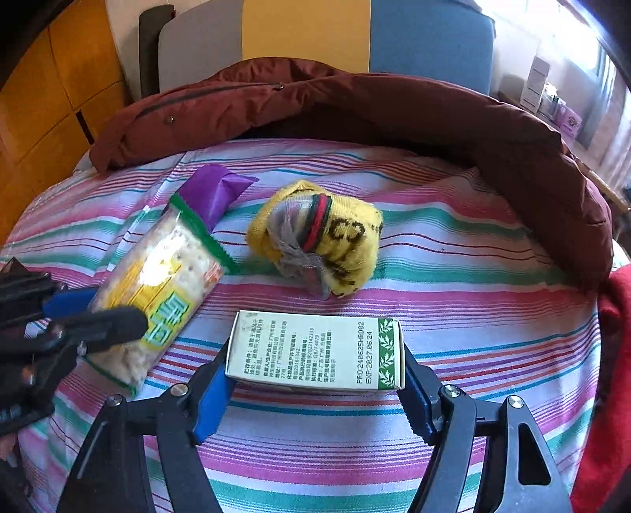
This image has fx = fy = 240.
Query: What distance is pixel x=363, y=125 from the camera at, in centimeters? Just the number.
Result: 20.0
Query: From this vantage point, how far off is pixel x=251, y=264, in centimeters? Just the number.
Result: 14.5
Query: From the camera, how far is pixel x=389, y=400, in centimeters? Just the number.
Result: 10.7
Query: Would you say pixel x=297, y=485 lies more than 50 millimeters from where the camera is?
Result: Yes.
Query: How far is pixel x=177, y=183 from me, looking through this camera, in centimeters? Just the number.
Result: 19.2
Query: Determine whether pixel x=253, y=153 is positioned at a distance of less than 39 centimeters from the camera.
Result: Yes.
